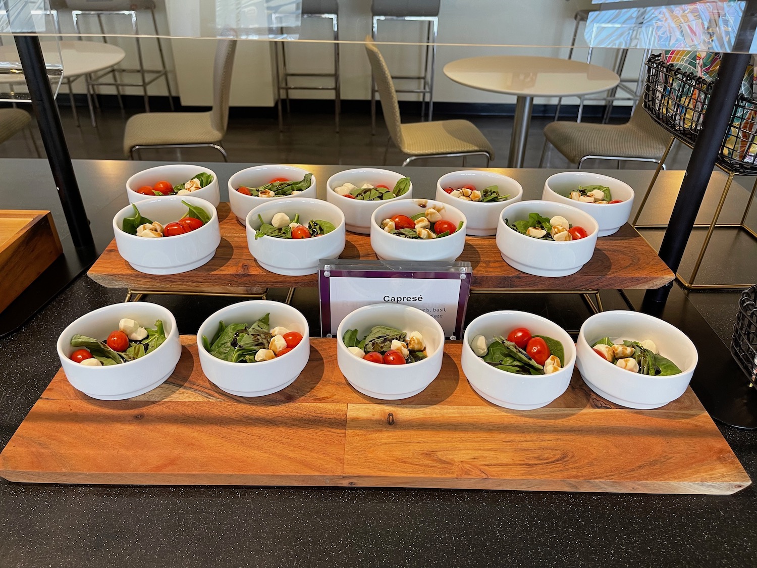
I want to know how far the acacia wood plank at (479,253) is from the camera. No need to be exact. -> 98 centimetres
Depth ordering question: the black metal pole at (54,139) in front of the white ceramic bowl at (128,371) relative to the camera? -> no
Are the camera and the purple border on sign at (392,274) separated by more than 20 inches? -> yes
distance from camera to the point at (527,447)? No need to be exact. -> 82 centimetres
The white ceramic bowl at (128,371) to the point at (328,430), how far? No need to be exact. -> 22 centimetres
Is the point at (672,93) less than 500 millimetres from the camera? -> no
